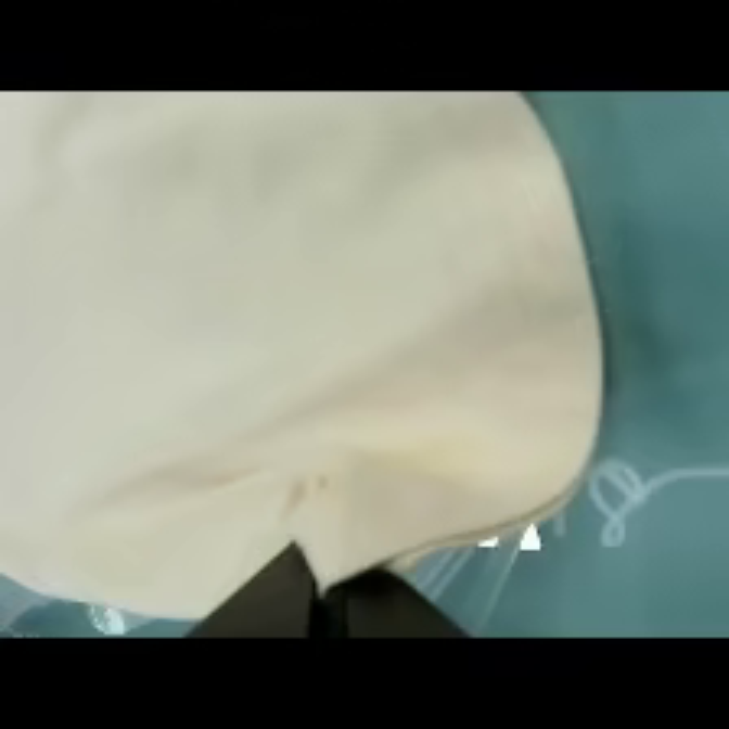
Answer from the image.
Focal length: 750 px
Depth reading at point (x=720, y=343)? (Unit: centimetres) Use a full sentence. The estimated depth of point (x=720, y=343) from the camera is 14.1 cm.
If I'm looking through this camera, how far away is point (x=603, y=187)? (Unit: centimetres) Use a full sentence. Relative to the camera, point (x=603, y=187) sits at a depth of 14.0 cm.
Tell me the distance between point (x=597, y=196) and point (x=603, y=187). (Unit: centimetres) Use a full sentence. The actual distance between point (x=597, y=196) and point (x=603, y=187) is close to 0.2 cm.
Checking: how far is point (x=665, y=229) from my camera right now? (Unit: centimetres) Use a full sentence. Point (x=665, y=229) appears at a camera distance of 13.7 cm.
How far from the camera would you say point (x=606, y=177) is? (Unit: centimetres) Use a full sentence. The z-distance from the camera to point (x=606, y=177) is 13.9 cm.
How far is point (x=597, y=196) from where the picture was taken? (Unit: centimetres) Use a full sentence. Point (x=597, y=196) lies at roughly 14.2 cm from the camera.
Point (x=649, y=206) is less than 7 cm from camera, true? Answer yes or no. No
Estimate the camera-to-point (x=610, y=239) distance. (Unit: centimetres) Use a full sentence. Point (x=610, y=239) has a depth from the camera of 14.4 cm.
